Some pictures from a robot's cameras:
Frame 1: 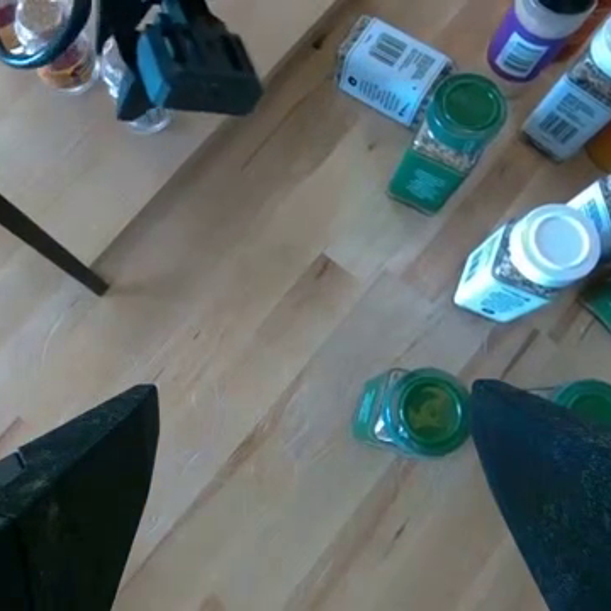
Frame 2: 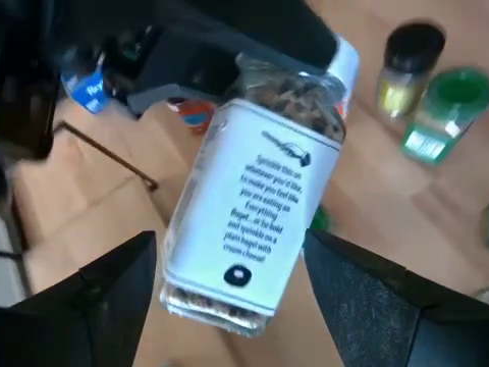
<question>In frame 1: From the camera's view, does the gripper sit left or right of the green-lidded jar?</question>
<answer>Left.</answer>
